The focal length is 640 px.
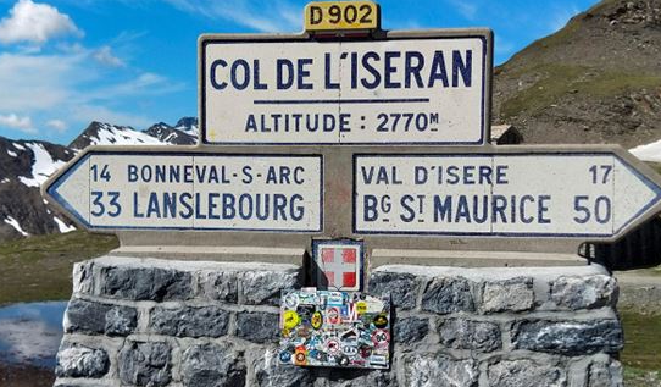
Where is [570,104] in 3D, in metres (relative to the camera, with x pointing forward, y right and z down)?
(52.05, 19.34, -7.18)

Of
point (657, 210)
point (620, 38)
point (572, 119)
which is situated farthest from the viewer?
point (620, 38)

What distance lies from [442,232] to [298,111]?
1.08m

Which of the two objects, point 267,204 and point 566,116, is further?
point 566,116

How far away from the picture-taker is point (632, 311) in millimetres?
16715

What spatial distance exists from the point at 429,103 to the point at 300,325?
1.45 metres

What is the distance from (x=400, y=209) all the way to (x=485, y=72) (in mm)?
895

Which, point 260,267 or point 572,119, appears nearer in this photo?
point 260,267

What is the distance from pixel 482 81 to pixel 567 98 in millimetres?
54207

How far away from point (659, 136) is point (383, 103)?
167ft

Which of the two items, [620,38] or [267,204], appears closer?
[267,204]

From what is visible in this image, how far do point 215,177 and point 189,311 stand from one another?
80 cm

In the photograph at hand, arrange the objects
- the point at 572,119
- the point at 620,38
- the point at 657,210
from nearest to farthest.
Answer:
1. the point at 657,210
2. the point at 572,119
3. the point at 620,38

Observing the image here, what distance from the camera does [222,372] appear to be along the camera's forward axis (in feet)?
11.9

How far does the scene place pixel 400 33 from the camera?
3.66 m

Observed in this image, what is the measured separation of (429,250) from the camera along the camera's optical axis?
363 centimetres

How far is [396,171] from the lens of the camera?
3676 millimetres

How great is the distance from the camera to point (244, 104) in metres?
3.83

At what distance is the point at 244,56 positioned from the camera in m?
3.81

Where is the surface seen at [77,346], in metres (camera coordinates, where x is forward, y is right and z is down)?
(3.78, -1.50, 0.90)

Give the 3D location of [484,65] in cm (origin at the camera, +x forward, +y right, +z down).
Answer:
(359, 86, -71)

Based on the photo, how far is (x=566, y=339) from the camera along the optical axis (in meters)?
3.33

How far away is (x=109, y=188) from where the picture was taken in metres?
3.90
